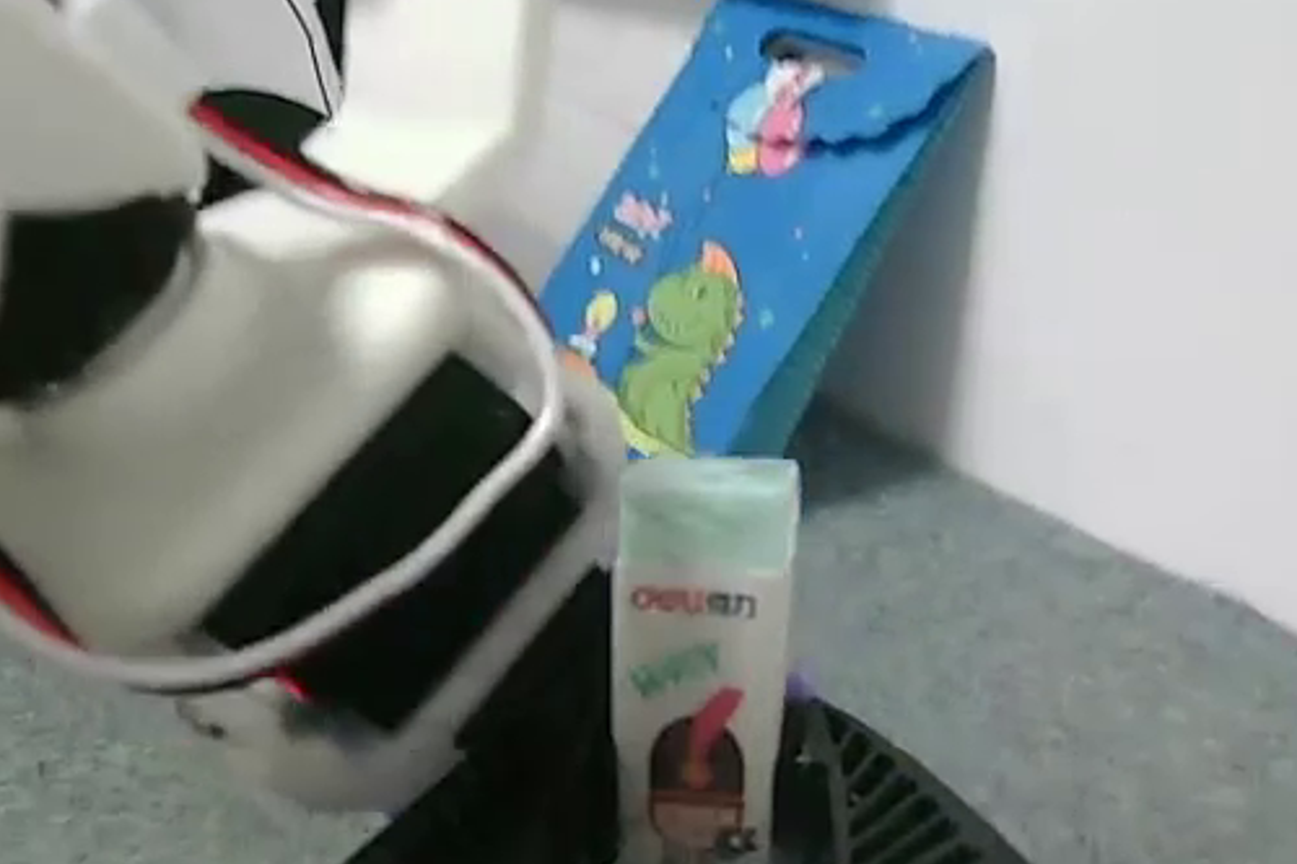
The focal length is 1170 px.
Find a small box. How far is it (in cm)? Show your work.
Position in the image: (696, 787)
Endpoints: (620, 764), (773, 769)
Apparent size = √((773 − 620)² + (769 − 764)²) = 153 px
Actual size ≈ 1.5 cm
Depth = focal length × actual size ÷ apparent size = 1170 × 1.5 ÷ 153 = 11.5 cm
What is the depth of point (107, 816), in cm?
40.2
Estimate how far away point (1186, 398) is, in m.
0.509
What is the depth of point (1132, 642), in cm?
49.3
